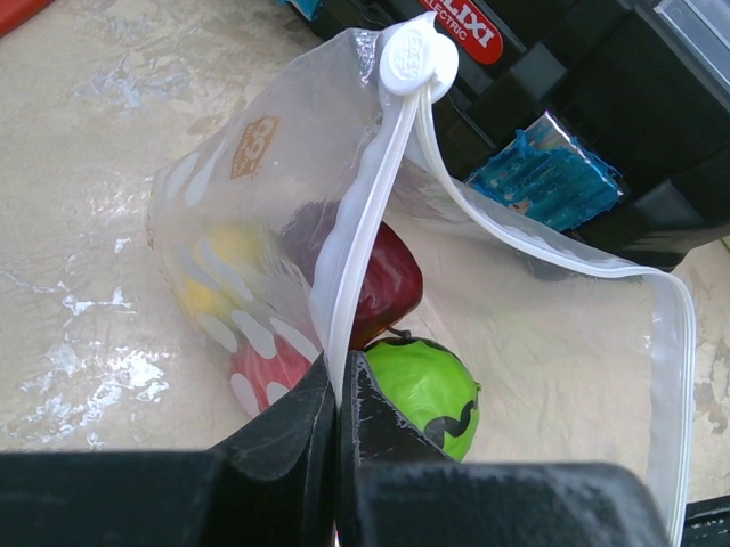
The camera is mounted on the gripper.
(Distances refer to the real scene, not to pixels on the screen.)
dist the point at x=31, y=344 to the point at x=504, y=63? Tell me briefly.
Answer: Close to 338 millimetres.
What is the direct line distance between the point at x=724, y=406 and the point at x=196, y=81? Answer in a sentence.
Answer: My estimate is 540 millimetres.
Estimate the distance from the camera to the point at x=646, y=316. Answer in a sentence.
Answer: The point at x=646, y=316 sits about 443 millimetres away.
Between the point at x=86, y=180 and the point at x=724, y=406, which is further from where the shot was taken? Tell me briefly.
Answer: Probably the point at x=724, y=406.
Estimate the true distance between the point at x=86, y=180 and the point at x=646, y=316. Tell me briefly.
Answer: 473 millimetres or so.
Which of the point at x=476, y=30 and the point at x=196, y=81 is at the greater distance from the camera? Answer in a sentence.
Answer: The point at x=196, y=81 is further.
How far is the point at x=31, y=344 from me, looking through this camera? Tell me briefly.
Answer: Maybe 312 millimetres.
